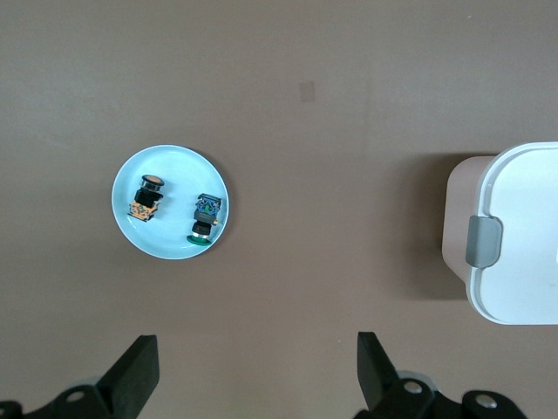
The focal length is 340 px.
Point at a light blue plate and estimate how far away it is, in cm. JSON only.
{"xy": [188, 175], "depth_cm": 54.2}
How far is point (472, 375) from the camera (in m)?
0.632
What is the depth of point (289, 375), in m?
0.626
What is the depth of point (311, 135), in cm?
53.4
